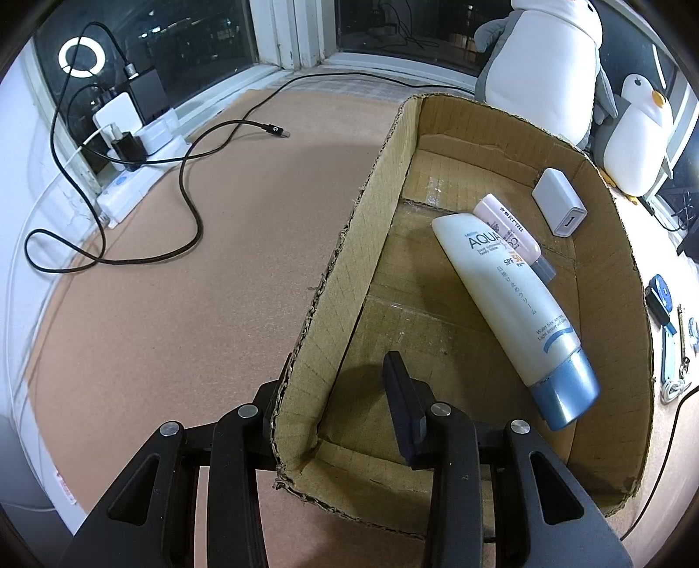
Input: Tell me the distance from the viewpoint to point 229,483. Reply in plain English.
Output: 48 millimeters or so.
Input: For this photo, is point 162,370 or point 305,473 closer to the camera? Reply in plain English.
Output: The closer one is point 305,473.
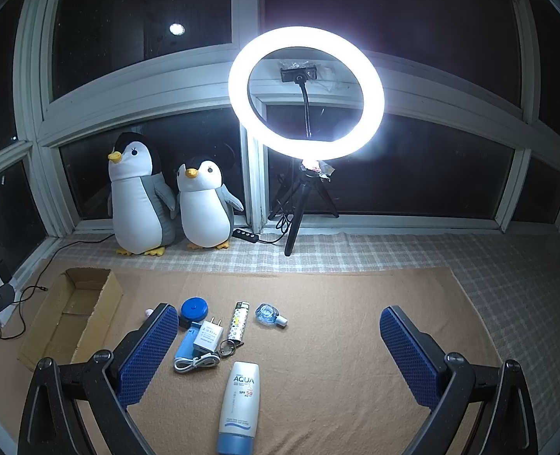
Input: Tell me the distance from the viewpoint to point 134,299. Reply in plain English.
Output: 411 millimeters or so.
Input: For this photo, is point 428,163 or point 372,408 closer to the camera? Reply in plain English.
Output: The closer one is point 372,408.
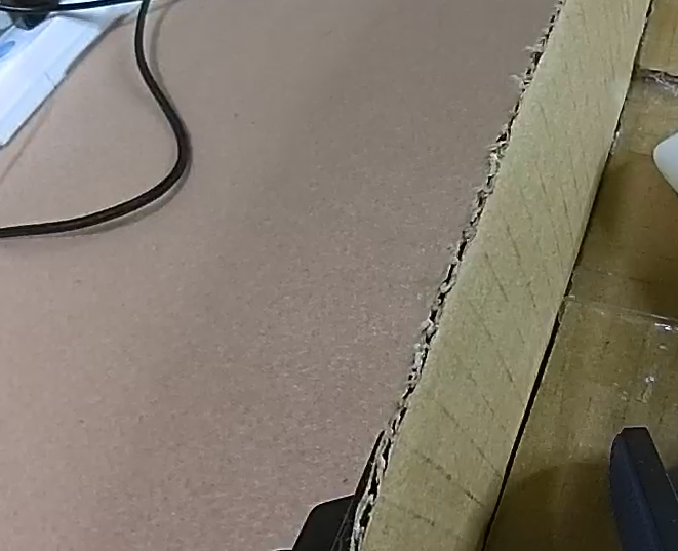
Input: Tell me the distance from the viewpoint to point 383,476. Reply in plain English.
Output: 72 millimeters or so.
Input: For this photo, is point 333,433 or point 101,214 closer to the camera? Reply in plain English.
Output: The closer one is point 333,433.
